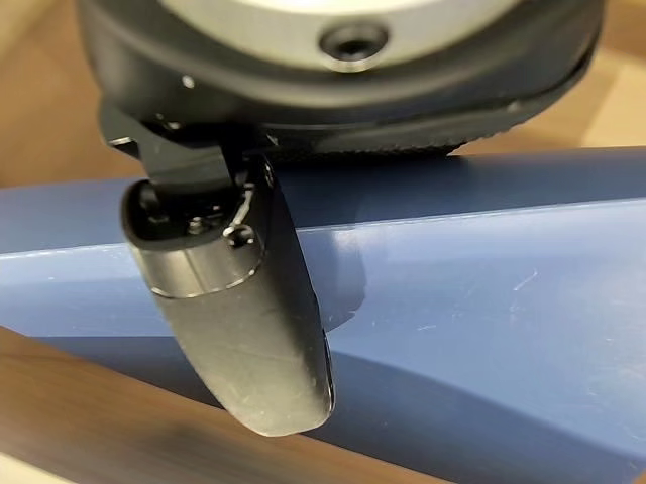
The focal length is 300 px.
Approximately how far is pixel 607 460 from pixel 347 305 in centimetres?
15.0

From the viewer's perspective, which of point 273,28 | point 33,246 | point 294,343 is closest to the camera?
point 273,28

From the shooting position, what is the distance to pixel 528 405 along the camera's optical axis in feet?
0.395

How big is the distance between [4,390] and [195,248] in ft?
0.512

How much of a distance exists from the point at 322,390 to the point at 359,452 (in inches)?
3.40

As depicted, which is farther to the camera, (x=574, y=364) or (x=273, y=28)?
(x=574, y=364)

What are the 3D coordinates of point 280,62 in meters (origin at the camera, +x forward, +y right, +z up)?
(0.044, -0.006, 0.027)

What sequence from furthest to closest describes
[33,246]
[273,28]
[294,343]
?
[33,246], [294,343], [273,28]

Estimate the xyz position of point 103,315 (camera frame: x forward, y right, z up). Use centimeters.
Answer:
(11.4, -8.1, -2.4)

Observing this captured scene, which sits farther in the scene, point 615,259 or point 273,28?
point 615,259

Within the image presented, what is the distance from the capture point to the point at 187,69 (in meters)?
0.045

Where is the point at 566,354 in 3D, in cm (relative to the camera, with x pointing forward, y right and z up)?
(10.3, 8.3, -3.5)

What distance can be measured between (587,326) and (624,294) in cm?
1.4

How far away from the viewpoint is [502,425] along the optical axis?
0.420ft

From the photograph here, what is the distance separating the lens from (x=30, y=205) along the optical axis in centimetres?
11.7

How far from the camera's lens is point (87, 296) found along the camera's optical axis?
10.8 cm

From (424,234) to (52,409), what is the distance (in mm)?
168

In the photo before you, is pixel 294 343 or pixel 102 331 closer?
pixel 294 343

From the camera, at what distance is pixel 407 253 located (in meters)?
0.081

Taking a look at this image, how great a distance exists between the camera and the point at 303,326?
0.228ft

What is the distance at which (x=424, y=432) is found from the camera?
5.43 inches

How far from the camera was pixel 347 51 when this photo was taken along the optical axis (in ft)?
0.140

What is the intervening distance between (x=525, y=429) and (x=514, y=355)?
0.048 m
